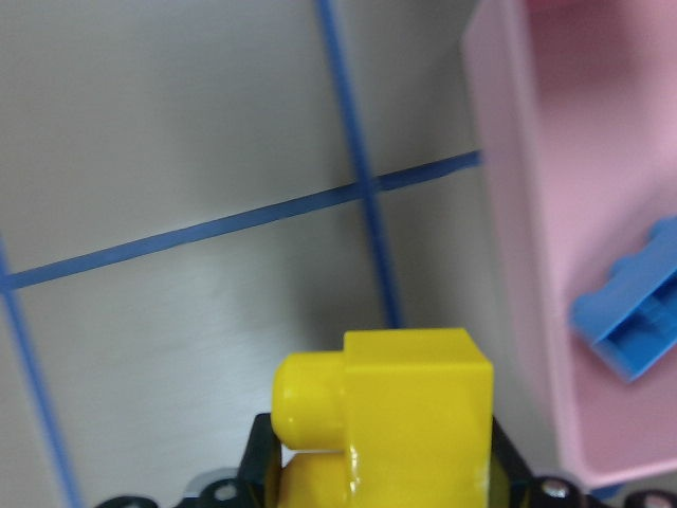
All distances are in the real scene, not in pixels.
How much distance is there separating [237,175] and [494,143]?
0.499ft

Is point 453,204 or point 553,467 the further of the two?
point 553,467

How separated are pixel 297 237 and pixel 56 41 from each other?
7.21 inches

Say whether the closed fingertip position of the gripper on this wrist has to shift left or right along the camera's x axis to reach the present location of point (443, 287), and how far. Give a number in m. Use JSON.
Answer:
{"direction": "right", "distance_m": 0.052}

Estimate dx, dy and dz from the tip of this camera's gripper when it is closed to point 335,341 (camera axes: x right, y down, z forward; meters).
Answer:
(-0.017, -0.002, 0.154)

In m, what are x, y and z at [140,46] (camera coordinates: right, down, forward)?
(-0.120, -0.122, 0.288)

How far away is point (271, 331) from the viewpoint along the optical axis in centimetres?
31.6

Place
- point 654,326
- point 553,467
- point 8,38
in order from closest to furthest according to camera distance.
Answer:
point 654,326 < point 8,38 < point 553,467

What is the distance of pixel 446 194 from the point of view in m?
0.30

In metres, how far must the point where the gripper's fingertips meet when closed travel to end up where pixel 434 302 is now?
0.16

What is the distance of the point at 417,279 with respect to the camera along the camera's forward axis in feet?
1.02

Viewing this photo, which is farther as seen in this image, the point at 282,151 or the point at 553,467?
the point at 553,467

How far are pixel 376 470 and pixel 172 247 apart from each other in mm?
219

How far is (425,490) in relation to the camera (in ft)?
0.43

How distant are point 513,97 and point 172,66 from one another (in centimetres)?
19.4

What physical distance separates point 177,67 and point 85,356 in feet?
0.63

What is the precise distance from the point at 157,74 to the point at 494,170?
207 mm

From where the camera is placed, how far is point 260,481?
11.7cm

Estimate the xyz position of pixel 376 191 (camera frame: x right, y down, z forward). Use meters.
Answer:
(0.020, -0.038, 0.300)

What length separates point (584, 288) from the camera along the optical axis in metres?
0.31

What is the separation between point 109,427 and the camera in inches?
12.77

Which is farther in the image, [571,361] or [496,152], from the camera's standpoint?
[571,361]

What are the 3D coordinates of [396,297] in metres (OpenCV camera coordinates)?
(0.034, 0.028, 0.311)

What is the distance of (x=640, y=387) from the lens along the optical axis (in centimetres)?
28.8

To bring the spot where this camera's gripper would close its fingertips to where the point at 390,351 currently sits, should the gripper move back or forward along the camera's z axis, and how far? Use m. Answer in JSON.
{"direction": "back", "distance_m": 0.022}

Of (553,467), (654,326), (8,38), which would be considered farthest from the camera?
(553,467)

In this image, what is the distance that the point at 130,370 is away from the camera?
320 millimetres
